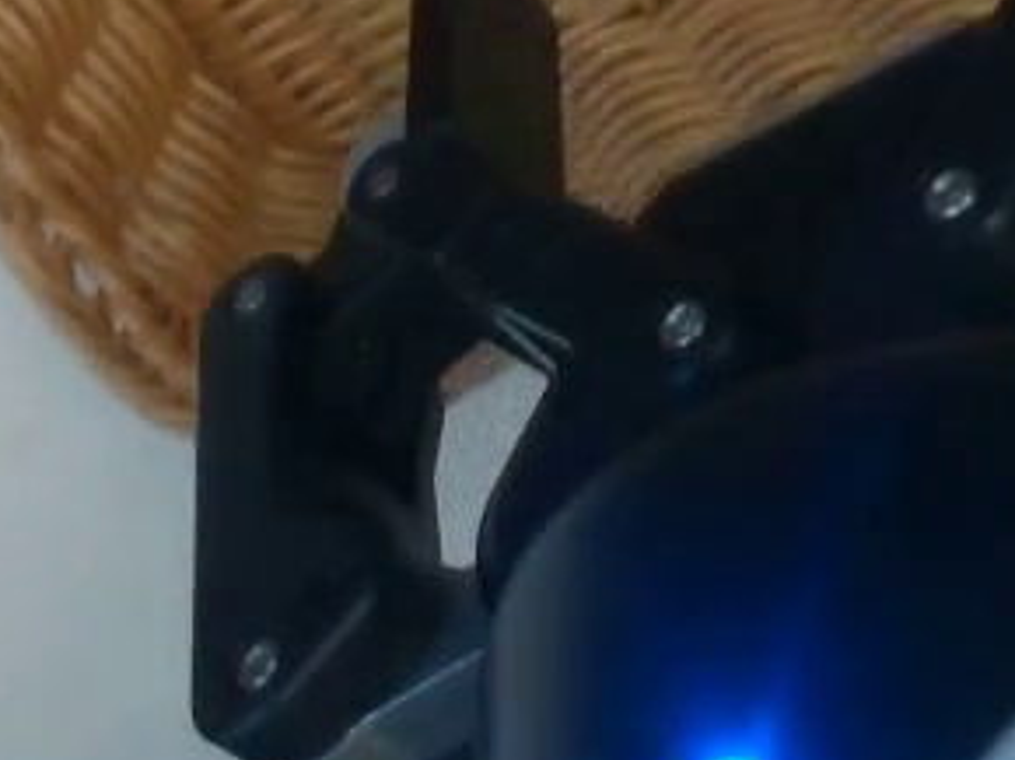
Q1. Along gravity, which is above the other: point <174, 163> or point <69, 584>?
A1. point <174, 163>

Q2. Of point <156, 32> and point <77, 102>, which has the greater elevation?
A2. point <77, 102>

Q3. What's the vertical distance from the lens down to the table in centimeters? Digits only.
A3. 37.7

